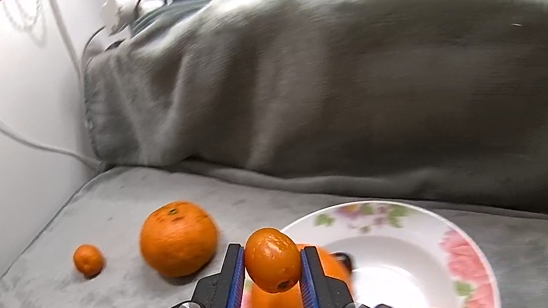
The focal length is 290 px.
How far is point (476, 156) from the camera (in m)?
0.202
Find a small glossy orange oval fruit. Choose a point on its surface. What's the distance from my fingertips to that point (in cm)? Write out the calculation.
Where the fingertips would meet: pixel (270, 260), depth ≈ 12.9 cm
Small glossy orange oval fruit: pixel (272, 256), depth ≈ 11.1 cm
Ahead = object depth − fingertip depth = 11.1 − 12.9 = -1.8 cm
Right of the fingertips ≈ 0.1 cm
Down from the fingertips ≈ -0.7 cm
Total distance = √(ahead² + right² + down²) = √((-1.8)² + 0.1² + (-0.7)²) = 1.9 cm
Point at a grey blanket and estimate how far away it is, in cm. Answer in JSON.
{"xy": [438, 87], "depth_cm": 18.3}
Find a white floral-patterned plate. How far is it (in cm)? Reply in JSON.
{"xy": [415, 262], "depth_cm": 19.0}
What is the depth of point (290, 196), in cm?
30.5
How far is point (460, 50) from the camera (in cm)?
15.9
